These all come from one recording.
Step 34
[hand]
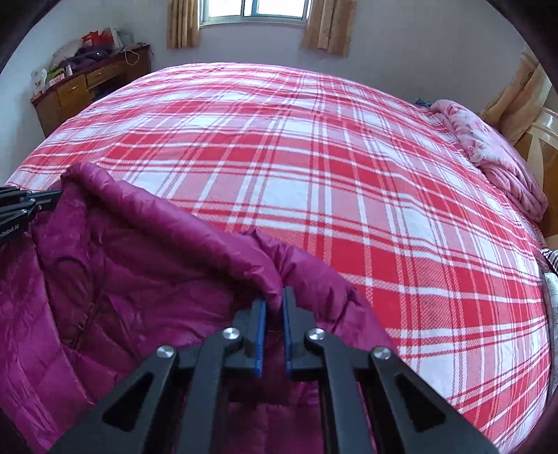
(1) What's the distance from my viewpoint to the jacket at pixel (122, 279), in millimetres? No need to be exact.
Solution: 126 mm.
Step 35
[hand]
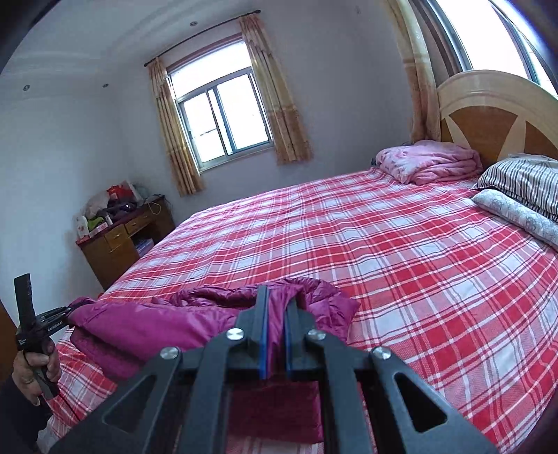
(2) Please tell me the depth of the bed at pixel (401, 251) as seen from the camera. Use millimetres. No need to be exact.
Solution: 440 mm.
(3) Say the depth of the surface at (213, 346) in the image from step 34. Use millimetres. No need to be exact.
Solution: 68 mm.
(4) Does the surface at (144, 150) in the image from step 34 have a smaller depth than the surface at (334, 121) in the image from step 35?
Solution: Yes.
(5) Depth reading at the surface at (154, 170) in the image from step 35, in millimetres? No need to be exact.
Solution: 2398 mm.
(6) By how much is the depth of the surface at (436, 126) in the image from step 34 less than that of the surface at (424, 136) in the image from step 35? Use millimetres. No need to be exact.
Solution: 553 mm.
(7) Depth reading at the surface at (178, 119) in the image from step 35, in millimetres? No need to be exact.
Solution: 2073 mm.
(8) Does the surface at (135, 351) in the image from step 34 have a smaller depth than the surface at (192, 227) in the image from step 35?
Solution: Yes.
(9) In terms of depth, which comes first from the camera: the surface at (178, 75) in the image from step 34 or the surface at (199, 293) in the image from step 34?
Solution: The surface at (199, 293) in the image from step 34.
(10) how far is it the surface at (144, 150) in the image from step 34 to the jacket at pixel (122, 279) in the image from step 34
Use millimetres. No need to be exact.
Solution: 223 mm.
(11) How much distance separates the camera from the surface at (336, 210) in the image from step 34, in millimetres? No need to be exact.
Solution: 207 mm.
